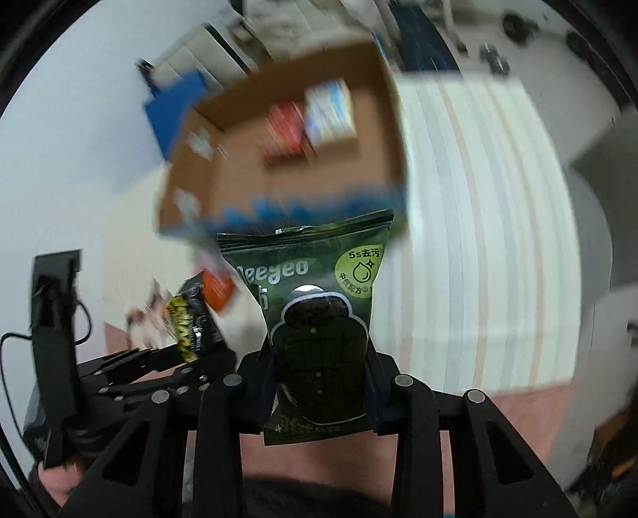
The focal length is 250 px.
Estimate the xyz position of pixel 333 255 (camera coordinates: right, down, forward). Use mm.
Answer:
(6, -6, 98)

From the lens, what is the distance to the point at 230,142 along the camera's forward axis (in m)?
0.407

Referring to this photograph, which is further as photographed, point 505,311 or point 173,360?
point 505,311

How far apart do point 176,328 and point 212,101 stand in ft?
1.266

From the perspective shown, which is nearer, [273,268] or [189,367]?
[273,268]

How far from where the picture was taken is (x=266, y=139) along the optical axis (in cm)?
37.2

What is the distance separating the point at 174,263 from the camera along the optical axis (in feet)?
1.466

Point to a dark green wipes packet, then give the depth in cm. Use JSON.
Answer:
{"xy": [314, 318], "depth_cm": 9.2}

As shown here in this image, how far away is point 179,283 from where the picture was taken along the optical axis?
0.433m

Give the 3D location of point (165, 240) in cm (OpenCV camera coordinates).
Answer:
(-33.7, -6.6, 47.0)

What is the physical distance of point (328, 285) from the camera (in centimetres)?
9.5

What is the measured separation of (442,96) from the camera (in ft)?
0.893

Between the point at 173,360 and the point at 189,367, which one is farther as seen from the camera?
the point at 173,360

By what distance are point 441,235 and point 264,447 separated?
415 mm

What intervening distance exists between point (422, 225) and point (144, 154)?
1.028 meters

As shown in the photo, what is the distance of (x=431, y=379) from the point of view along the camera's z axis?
0.828 ft

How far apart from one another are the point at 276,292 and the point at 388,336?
0.725 ft

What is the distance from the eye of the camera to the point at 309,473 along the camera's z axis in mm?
290
